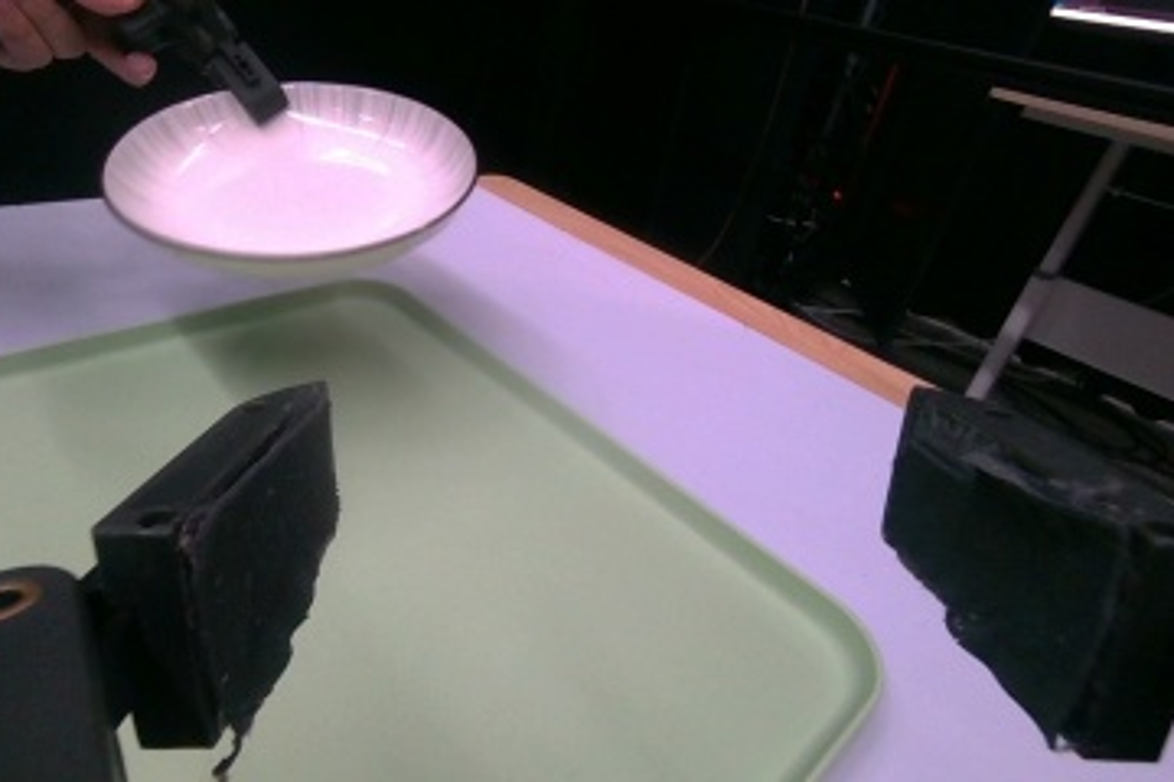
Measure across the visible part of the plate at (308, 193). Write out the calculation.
Real size ≈ 18.6 cm
Edge pixels: (102, 179), (474, 179)
Apparent size = 474 - 102 = 372 px
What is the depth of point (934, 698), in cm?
27.0
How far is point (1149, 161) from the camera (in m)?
1.635
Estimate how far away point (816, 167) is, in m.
2.215
